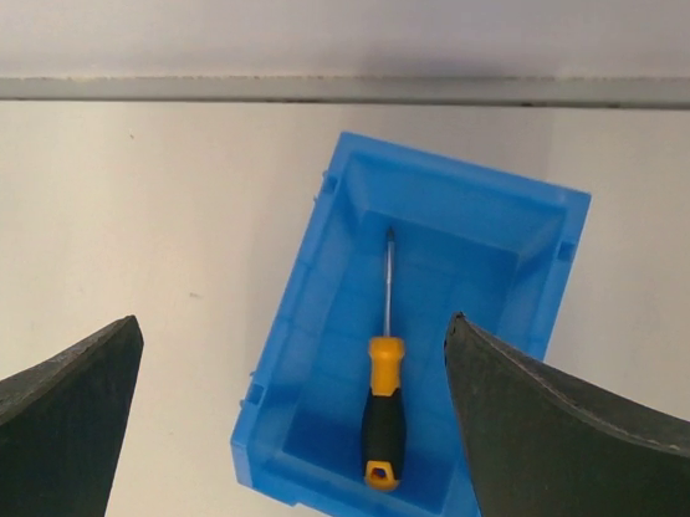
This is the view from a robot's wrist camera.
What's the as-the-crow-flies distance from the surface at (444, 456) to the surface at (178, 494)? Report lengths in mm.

Straight line: 209 mm.

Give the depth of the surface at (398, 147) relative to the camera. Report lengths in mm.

Around 335 mm.

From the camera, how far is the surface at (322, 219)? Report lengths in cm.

It's roughly 33 cm from the lens.

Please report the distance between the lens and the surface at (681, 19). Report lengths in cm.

I'd estimate 38 cm.

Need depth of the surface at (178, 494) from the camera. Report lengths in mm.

It's roughly 409 mm from the lens.

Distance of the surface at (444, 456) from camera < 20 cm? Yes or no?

no

